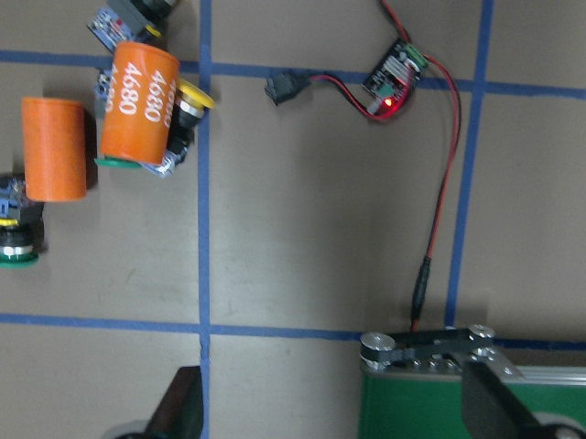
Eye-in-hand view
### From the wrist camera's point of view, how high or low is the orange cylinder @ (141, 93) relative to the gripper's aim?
137 mm up

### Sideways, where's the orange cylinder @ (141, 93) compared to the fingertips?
129 mm to the left

